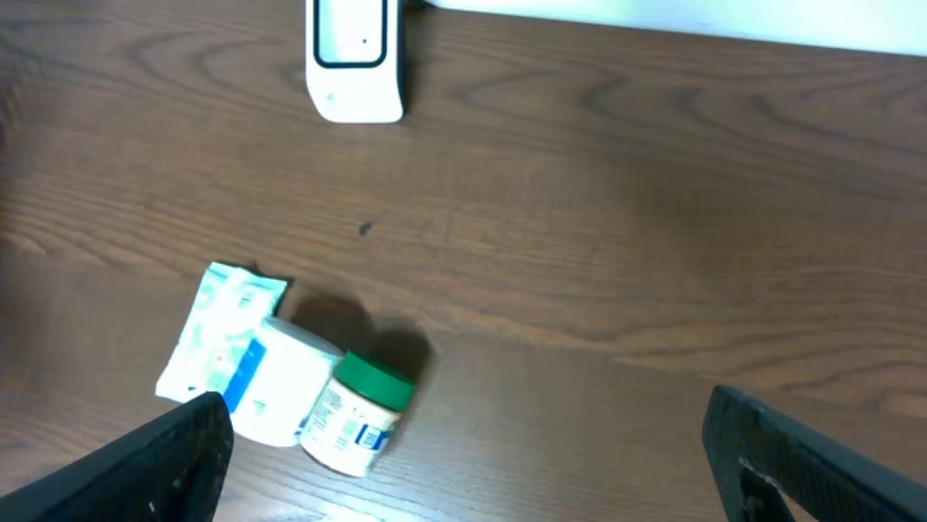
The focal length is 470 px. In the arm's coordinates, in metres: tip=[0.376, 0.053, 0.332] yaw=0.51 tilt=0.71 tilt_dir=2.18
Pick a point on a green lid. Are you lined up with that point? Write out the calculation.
Green lid: at (374, 382)
Spot straight below the gripper: (493, 403)
Offset right in the picture ≈ -0.094 m
Offset up in the picture ≈ 0.017 m
Picture right, in the arm's axes = (cos(yaw), sin(yaw)) = (cos(0.51), sin(0.51)) = (0.873, 0.488)
Picture up, in the arm's axes = (-sin(yaw), cos(yaw)) = (-0.488, 0.873)
Move = offset right · picture right + offset up · picture up = -0.094 · (0.873, 0.488) + 0.017 · (-0.488, 0.873) = (-0.090, -0.031) m
Goal = tip + move = (0.376, 0.053) + (-0.090, -0.031) = (0.286, 0.022) m
Length of the move = √((-0.090)² + (-0.031)²) = 0.095 m
Lined up (within 0.02 m)? 0.095 ≥ 0.02, so no
